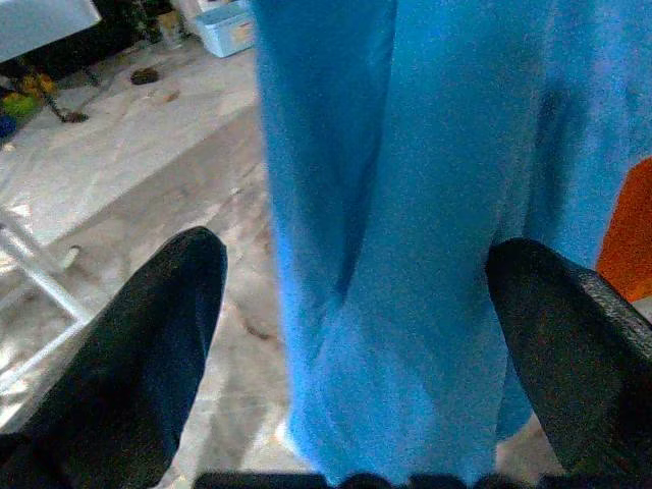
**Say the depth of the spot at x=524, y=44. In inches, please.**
It's roughly 3.3 inches from the lens.

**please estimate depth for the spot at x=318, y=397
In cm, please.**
Close to 14.1 centimetres.

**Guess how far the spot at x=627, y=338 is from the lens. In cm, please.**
About 6.2 centimetres from the camera.

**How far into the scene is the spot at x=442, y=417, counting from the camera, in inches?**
Roughly 4.8 inches from the viewpoint.

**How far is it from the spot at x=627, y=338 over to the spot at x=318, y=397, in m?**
approx 0.100 metres

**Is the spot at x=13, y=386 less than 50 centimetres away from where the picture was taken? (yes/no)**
No.

